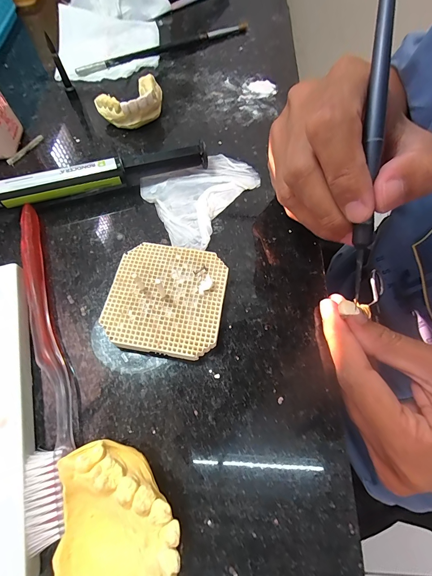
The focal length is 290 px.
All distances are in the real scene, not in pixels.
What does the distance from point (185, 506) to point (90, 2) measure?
446 millimetres

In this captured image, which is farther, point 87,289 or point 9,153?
point 9,153

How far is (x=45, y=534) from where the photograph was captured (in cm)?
12.1

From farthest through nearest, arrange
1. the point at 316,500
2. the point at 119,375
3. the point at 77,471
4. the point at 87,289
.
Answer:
the point at 87,289 → the point at 119,375 → the point at 316,500 → the point at 77,471

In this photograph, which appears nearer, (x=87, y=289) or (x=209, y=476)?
(x=209, y=476)

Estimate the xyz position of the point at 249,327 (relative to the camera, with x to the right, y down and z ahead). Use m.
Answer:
(0.020, 0.023, 0.171)

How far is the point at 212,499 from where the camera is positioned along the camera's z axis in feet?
0.440

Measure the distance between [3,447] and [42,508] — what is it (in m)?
0.032

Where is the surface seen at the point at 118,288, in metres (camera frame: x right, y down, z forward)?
(-0.057, 0.000, 0.169)

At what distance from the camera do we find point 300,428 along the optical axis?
0.147 meters

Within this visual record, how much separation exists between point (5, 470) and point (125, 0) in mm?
426

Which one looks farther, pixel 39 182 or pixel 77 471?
pixel 39 182

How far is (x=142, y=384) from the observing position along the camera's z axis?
0.156 metres

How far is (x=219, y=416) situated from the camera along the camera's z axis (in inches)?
5.88

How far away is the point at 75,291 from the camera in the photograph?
0.589 feet

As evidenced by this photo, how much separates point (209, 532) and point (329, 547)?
52mm

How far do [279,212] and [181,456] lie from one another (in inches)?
6.46

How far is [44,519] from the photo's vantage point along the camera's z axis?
0.122m

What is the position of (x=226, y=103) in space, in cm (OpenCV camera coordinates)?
(1.0, -16.7, 26.3)

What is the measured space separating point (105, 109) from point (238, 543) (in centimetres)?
29.4

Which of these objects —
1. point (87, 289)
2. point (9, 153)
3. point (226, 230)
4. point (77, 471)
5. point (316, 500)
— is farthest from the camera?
point (9, 153)

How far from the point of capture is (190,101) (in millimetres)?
264

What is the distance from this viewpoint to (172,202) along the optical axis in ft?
0.690
